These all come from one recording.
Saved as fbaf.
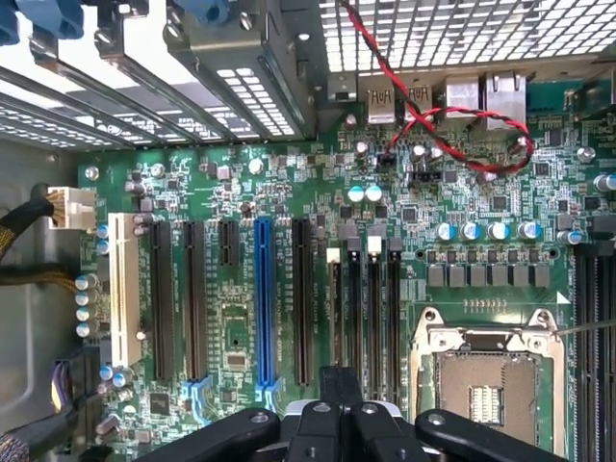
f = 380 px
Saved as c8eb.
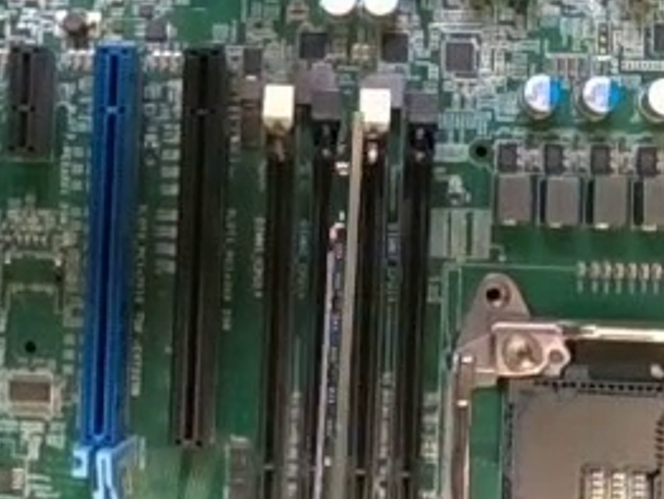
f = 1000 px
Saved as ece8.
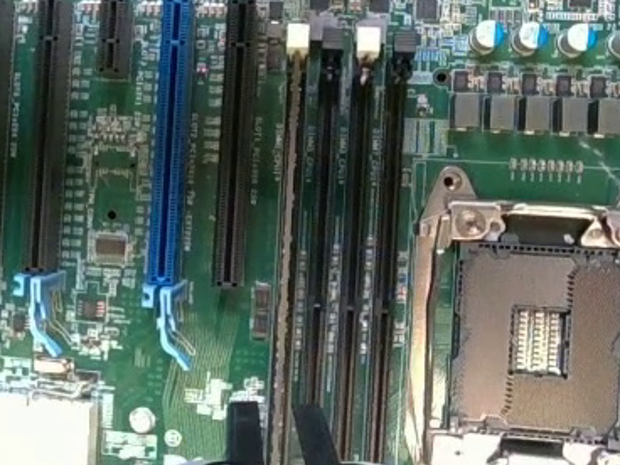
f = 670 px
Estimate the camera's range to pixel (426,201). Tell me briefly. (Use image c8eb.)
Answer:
22.7 centimetres.
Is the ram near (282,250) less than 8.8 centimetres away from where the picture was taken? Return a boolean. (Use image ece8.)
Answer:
False
